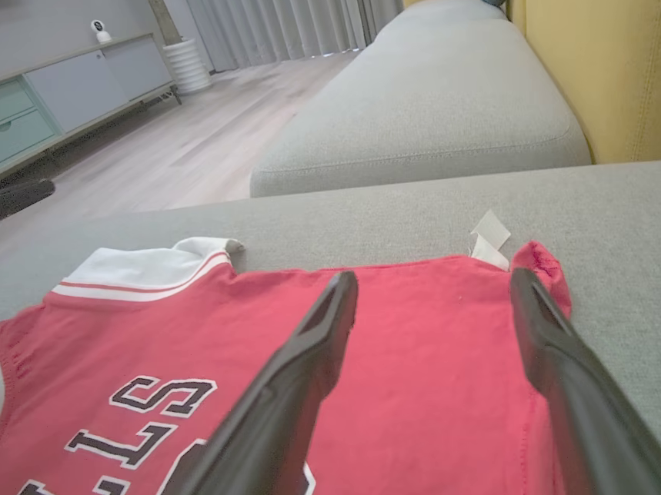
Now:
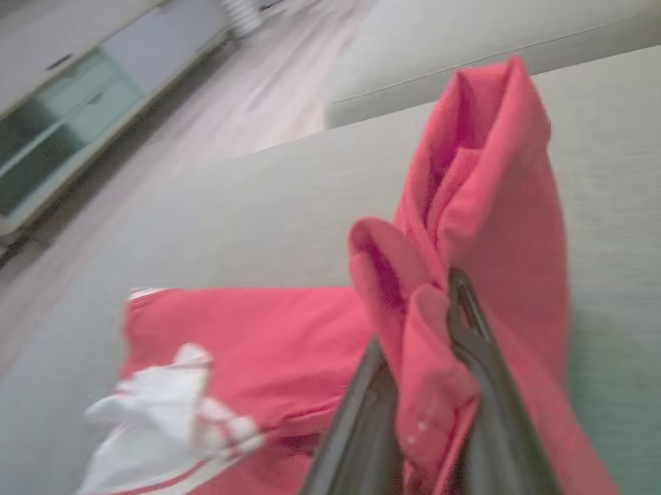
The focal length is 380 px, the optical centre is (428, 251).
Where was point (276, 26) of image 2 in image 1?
[223, 91]
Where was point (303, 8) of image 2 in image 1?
[254, 79]
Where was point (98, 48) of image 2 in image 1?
[20, 77]
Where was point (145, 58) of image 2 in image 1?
[72, 95]
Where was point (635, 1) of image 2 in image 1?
[547, 129]
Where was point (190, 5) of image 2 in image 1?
[135, 55]
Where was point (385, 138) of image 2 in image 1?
[306, 216]
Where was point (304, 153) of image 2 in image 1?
[218, 219]
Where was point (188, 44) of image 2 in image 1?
[124, 91]
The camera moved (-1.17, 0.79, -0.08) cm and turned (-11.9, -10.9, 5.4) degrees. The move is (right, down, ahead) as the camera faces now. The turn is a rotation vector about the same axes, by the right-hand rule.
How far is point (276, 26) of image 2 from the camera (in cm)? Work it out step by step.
In image 1: (223, 91)
Lens distortion: small
Without the rotation = (223, 91) rotated by (11.9, 10.9, -5.4) degrees = (275, 26)
Shift in x = 275 - 276 = -1 px, too small to triangulate
Depth by eye ≈ 284.9 cm
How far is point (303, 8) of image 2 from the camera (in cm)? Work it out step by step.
In image 1: (254, 79)
Lens distortion: small
Without the rotation = (254, 79) rotated by (11.9, 10.9, -5.4) degrees = (301, 6)
Shift in x = 301 - 303 = -2 px, too small to triangulate
Depth by eye ≈ 290.9 cm
